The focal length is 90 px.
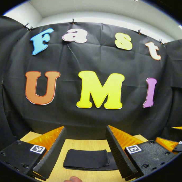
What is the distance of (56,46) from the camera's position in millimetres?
583

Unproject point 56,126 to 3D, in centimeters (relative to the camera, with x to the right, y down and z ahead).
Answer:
(-28.9, 33.4, 61.4)

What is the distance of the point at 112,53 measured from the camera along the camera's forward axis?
63.6 centimetres

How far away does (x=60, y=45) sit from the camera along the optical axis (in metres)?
0.589

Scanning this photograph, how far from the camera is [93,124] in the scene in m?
0.633

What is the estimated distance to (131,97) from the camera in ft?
2.222

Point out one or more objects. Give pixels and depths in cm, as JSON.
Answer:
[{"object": "light wooden table", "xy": [88, 145], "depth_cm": 56.4}]

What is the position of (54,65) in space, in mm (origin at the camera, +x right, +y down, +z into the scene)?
(-279, -226, 597)

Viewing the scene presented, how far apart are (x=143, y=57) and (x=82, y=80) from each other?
2.172ft

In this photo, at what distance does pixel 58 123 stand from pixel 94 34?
931mm

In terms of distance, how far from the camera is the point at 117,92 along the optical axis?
0.652m

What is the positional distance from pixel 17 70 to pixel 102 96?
0.787 m

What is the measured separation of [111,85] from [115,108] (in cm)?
21.5

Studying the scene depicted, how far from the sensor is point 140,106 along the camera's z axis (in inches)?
26.94

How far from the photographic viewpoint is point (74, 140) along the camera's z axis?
61.7 cm
